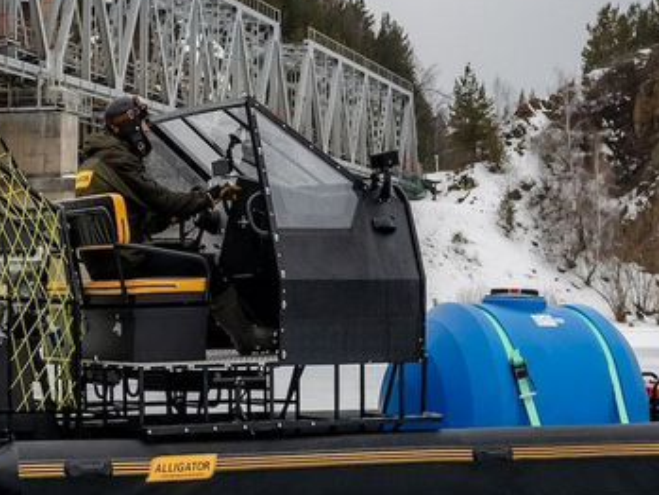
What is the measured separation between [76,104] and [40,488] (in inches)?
1599

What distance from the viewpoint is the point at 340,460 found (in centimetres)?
637

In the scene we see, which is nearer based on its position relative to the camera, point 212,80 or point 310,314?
point 310,314

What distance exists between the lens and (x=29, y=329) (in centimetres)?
673

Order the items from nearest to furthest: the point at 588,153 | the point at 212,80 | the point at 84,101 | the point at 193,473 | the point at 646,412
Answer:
1. the point at 193,473
2. the point at 646,412
3. the point at 84,101
4. the point at 212,80
5. the point at 588,153

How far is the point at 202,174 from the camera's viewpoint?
24.4 feet

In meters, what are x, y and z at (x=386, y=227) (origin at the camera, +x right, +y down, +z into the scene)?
(0.23, -0.08, 6.71)

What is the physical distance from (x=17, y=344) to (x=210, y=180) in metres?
1.15

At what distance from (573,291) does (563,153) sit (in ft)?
35.9

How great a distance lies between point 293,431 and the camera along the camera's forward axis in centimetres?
650

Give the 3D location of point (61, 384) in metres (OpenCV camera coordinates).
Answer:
(-1.11, 0.57, 6.80)

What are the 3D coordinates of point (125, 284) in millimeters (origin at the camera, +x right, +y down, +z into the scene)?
(-804, 145, 6467)

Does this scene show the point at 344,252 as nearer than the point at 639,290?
Yes

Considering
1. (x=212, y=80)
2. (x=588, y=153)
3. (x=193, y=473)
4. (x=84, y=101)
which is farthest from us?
(x=588, y=153)

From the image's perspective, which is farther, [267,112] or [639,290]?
[639,290]

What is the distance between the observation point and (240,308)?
669 centimetres

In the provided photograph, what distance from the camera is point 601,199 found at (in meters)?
73.2

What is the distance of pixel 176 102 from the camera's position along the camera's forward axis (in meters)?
62.1

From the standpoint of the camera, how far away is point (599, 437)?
681 cm

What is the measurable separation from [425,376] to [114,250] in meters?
1.57

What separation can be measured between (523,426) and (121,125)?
213cm

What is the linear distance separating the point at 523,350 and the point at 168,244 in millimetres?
1621

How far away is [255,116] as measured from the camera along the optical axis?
6772 millimetres
